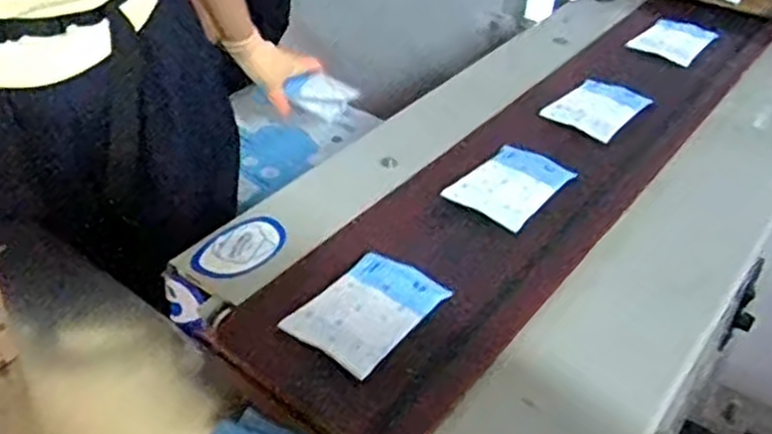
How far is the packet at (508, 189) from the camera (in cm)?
82.3
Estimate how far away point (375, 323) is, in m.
0.652
